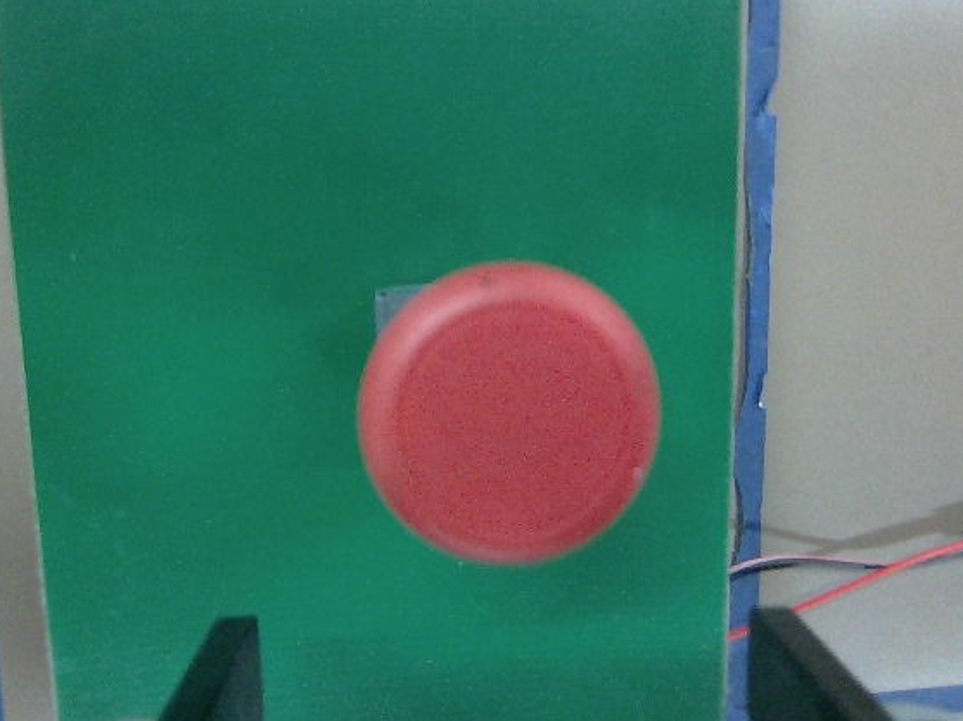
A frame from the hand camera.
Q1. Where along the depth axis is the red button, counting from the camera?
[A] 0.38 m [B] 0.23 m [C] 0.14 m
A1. C

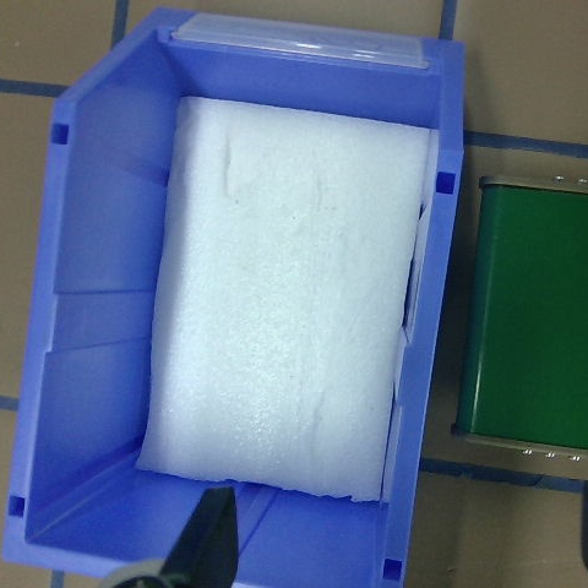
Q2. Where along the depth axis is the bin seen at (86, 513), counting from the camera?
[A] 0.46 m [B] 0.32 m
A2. B

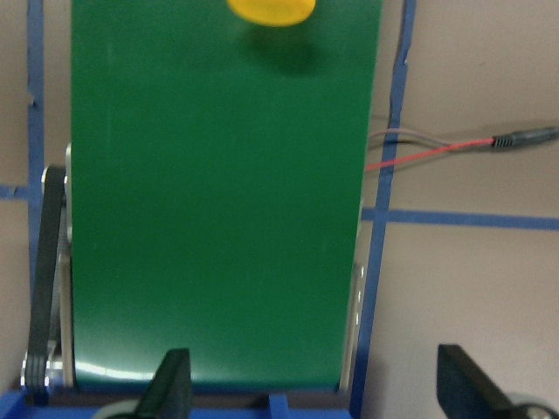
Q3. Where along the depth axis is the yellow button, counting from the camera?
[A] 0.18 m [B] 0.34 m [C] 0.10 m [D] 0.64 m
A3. A

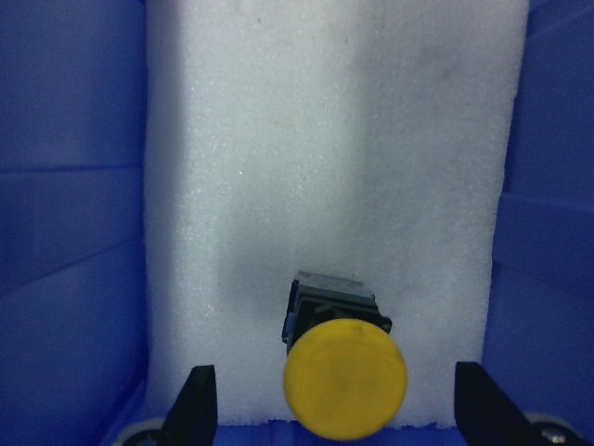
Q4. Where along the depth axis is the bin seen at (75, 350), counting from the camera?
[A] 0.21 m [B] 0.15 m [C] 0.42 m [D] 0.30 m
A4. B

